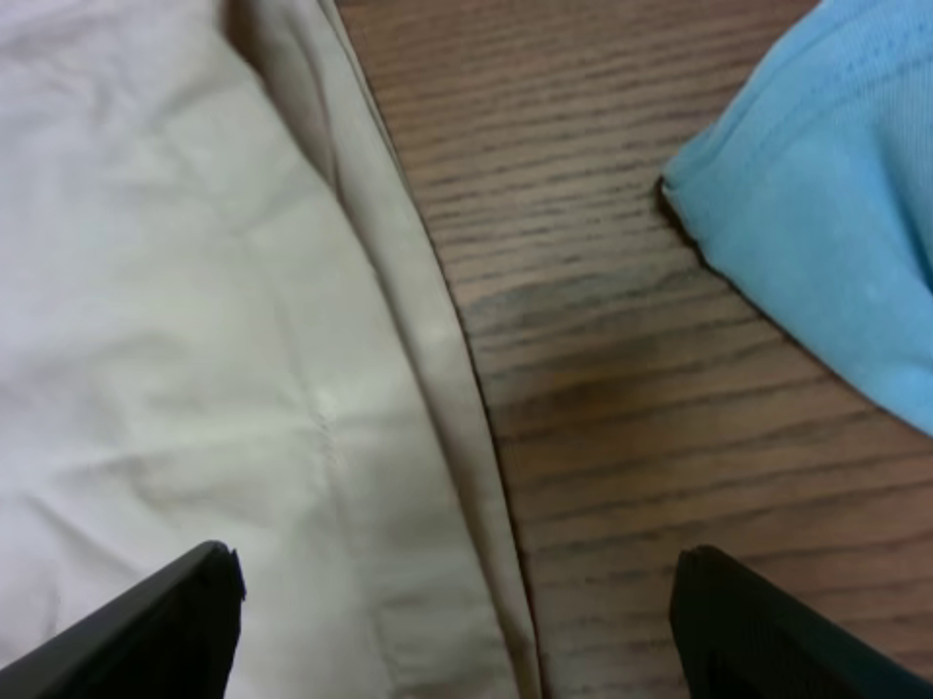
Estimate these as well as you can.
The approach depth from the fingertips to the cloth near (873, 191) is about 7 centimetres.
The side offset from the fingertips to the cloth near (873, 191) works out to 9 centimetres to the right.
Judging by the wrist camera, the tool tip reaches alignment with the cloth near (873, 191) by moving up.
